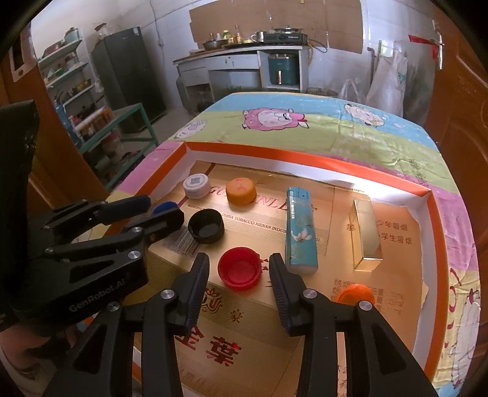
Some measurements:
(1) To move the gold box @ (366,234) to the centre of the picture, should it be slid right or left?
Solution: Left
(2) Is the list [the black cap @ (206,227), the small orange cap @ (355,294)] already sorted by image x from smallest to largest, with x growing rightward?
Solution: Yes
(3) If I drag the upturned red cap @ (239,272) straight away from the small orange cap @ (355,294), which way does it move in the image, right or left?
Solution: Left
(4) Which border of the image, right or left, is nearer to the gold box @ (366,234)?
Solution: Right
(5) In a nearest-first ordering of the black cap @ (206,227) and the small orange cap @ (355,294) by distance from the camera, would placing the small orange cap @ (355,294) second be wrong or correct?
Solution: Wrong
